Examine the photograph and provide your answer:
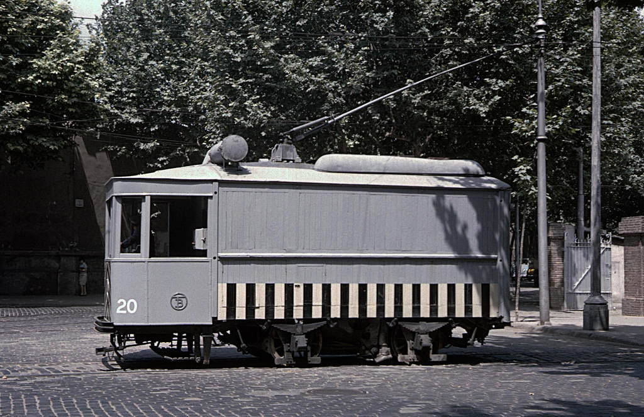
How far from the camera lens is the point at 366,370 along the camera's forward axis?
44.7ft

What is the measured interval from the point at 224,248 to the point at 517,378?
496 centimetres

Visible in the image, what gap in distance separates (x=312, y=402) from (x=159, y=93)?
30430mm

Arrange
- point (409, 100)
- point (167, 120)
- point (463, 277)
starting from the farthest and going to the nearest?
1. point (167, 120)
2. point (409, 100)
3. point (463, 277)

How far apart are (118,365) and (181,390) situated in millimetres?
3266

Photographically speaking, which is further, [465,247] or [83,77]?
[83,77]

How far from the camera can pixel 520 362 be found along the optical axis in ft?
49.1

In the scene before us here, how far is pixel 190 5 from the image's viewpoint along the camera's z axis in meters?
39.7

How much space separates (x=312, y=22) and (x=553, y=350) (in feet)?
62.3

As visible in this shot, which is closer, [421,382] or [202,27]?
[421,382]

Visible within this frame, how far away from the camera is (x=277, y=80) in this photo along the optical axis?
1289 inches

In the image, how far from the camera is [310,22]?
32.6 metres

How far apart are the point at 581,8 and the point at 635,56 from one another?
5.66m

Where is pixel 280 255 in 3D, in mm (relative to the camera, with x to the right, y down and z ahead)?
(-679, 755, 13758)

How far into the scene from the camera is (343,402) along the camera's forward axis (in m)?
10.3

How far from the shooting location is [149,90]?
3894cm

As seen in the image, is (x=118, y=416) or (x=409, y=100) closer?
(x=118, y=416)

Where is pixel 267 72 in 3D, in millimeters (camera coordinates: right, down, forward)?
(-2098, -5263, 32688)

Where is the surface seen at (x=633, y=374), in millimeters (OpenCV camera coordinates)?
(4834, 2576, 13148)

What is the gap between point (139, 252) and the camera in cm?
1341

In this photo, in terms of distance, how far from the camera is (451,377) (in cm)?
1282

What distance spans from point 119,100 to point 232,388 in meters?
29.4

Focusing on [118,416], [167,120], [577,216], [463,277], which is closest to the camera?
[118,416]
